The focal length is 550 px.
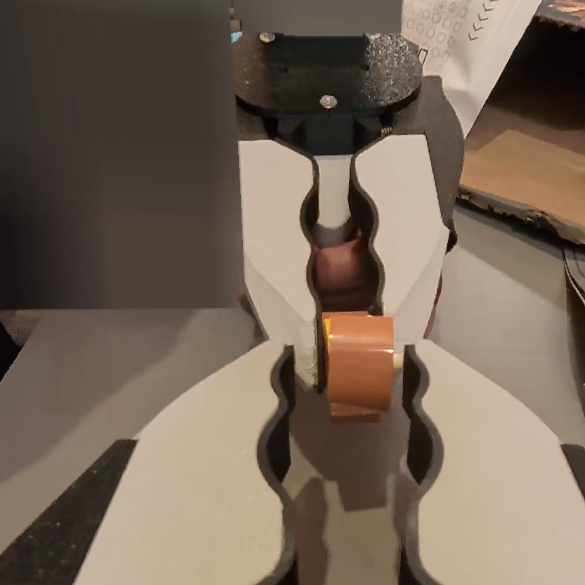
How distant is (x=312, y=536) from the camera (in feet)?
0.658

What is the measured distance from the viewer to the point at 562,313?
0.884 feet

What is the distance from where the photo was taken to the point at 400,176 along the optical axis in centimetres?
19.2

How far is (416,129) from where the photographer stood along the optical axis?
0.673ft

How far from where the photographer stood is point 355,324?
0.139 m

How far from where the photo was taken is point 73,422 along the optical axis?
0.276 meters

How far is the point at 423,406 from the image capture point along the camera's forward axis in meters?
0.098

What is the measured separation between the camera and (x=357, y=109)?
207 mm

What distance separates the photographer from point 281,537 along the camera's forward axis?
7.2 cm
